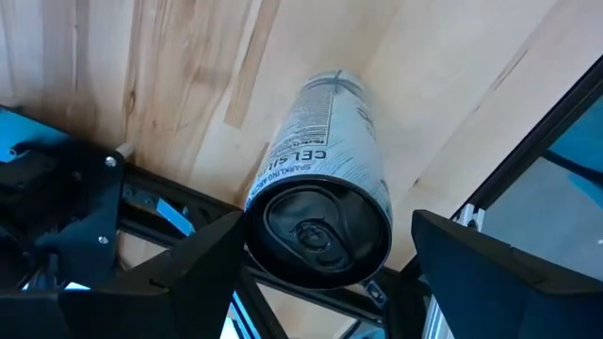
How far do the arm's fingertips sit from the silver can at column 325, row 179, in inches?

About 0.8in straight-line.

